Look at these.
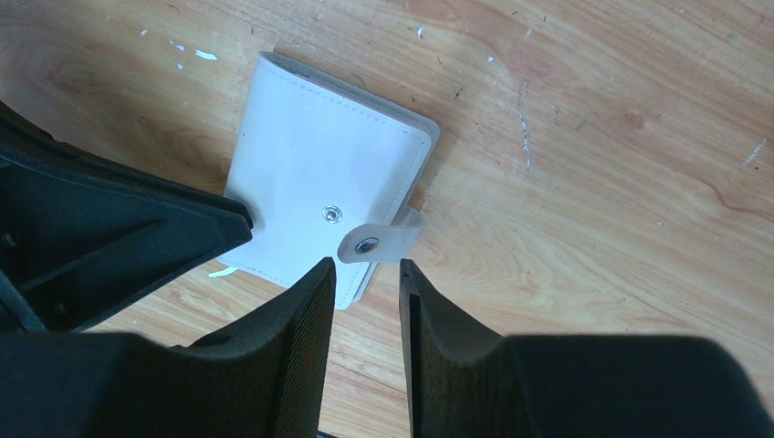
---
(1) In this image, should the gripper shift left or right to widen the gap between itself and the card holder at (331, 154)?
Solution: Right
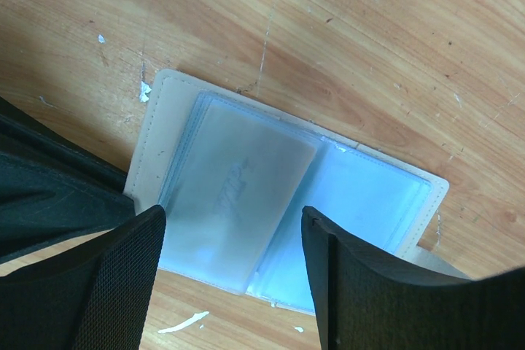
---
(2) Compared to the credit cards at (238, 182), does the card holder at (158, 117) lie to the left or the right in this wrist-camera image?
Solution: Left
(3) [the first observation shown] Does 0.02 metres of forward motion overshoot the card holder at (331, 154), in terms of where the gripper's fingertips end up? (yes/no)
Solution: No
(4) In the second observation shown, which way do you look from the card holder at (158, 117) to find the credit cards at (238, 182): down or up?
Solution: Down
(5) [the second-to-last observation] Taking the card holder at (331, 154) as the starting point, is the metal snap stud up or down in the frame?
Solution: Down
